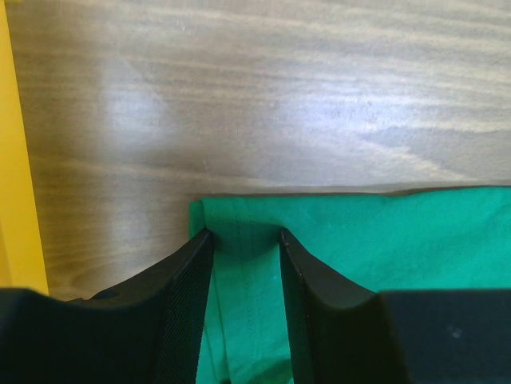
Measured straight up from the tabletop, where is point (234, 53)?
0.0 centimeters
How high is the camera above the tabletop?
14.6 centimeters
